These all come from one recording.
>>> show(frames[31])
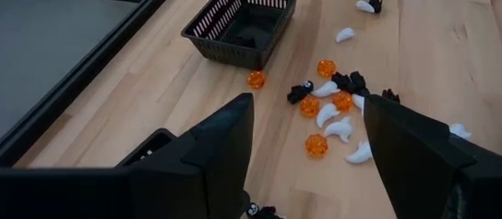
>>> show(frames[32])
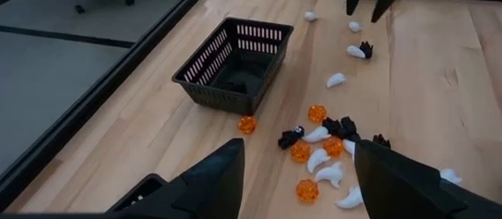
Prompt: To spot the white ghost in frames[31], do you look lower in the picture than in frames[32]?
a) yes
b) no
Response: b

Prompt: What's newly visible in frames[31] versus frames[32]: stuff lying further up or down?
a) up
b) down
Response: b

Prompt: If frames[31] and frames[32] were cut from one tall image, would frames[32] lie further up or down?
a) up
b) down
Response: a

